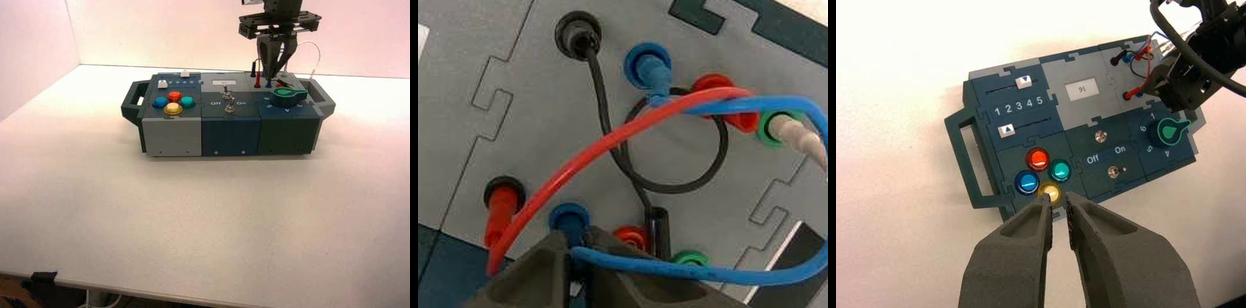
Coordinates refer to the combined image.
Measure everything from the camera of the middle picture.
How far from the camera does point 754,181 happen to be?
16.8 centimetres

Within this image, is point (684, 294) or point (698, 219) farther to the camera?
point (698, 219)

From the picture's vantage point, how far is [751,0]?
0.485 feet

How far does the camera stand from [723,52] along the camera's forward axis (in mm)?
151

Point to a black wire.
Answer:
[662,185]

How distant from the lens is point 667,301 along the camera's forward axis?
0.295ft

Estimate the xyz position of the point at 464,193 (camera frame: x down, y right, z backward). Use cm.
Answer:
(1.3, -5.1, -15.5)

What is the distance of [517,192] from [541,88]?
0.034 metres

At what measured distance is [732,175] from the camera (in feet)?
0.544

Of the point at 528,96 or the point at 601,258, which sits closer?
the point at 601,258

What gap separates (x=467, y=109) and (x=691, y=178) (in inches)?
2.93

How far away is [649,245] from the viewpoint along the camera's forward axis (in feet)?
0.543

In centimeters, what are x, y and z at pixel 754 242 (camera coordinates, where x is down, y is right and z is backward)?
(3.0, 4.4, -17.6)

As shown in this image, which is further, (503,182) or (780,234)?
(780,234)

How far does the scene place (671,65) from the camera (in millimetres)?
150

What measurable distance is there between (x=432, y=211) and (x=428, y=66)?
4.8 cm

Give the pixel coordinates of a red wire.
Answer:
(583, 156)

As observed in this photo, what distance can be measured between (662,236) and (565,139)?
0.044m

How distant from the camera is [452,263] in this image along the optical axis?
16.3cm
